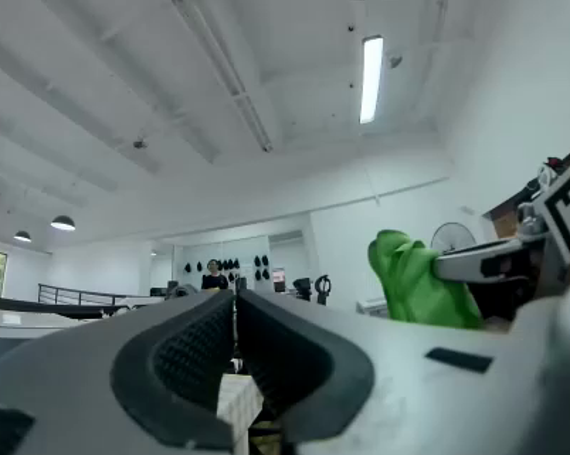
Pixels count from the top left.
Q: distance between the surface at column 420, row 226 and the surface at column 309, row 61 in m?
2.77
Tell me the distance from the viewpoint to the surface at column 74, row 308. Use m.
0.80
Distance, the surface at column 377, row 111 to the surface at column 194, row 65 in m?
2.80
